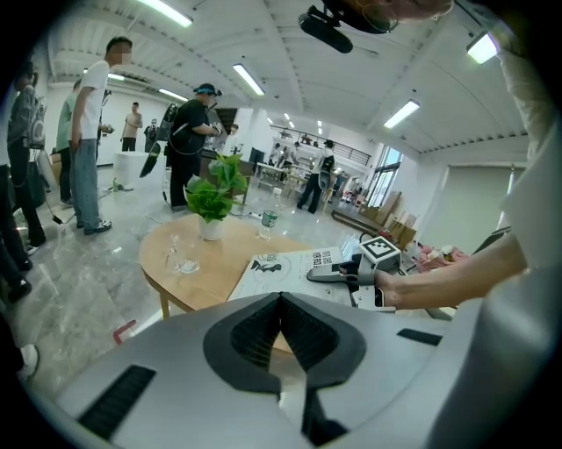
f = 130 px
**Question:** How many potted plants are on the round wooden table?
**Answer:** There is one potted plant on the table.

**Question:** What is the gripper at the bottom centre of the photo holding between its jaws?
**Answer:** Nothing.

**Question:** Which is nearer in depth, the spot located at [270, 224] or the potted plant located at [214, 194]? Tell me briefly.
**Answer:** The potted plant, by the look of it.

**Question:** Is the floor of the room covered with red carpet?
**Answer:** No, the floor is grey and shiny.

